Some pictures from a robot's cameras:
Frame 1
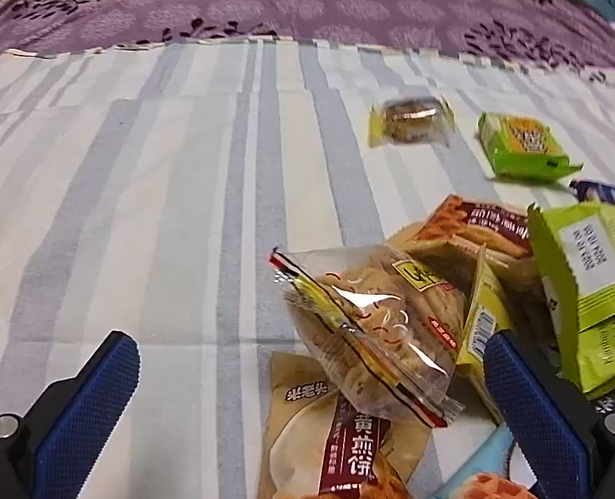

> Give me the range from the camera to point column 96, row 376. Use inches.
3.6
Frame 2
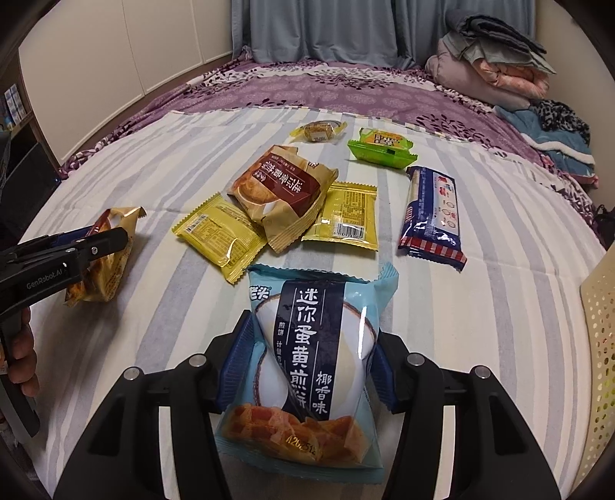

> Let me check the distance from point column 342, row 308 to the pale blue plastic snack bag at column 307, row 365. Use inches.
1.0
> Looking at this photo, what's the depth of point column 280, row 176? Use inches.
6.9
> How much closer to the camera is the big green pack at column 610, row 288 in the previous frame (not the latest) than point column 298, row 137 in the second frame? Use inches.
6.4
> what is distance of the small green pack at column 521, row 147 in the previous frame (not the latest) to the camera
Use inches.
11.2
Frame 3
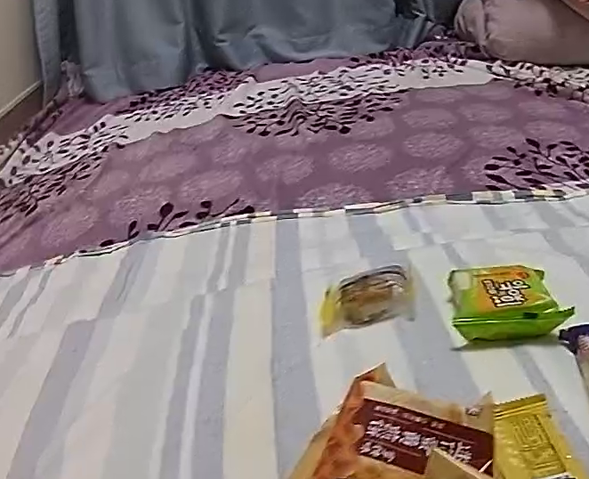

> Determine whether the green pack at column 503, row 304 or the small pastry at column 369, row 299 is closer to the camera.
green pack
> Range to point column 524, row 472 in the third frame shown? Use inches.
8.7
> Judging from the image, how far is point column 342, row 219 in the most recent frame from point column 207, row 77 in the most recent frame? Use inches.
35.5
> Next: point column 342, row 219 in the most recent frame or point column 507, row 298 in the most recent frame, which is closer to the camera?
point column 507, row 298 in the most recent frame
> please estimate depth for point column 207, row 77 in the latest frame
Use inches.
55.3
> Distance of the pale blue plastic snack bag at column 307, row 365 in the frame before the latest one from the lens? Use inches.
3.3
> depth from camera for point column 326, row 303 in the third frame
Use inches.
15.5
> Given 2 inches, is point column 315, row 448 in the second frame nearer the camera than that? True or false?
false
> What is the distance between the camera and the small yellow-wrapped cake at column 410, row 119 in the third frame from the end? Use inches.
12.5
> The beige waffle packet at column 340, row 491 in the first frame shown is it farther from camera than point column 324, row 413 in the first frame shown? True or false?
false
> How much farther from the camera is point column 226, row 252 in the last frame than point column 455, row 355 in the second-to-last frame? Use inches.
19.9
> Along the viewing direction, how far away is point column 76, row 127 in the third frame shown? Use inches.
48.6
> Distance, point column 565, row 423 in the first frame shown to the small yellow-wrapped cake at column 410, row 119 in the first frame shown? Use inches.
11.2
